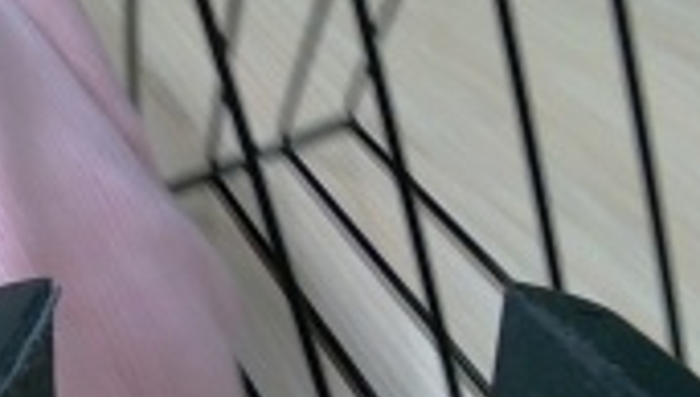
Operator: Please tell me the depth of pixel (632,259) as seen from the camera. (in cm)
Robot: 32.3 centimetres.
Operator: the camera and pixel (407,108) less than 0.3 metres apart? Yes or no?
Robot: No
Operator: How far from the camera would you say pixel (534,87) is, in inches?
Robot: 15.6 inches, roughly.
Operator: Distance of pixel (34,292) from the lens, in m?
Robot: Somewhere near 0.090 metres.
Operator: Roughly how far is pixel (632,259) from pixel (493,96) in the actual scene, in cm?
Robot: 10.2 centimetres or so.
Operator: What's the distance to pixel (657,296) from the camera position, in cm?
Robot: 31.0 centimetres or so.
